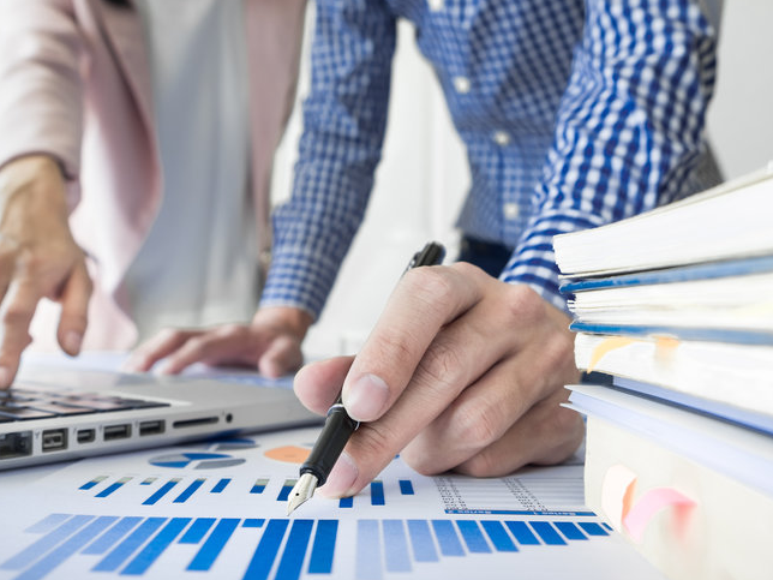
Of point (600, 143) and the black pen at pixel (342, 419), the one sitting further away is point (600, 143).
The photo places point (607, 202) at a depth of 18.1 inches.
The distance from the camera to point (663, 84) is 19.2 inches.
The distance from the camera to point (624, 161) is 18.4 inches.
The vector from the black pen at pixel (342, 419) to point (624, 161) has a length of 9.8 inches.
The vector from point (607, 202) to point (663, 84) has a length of 3.4 inches.
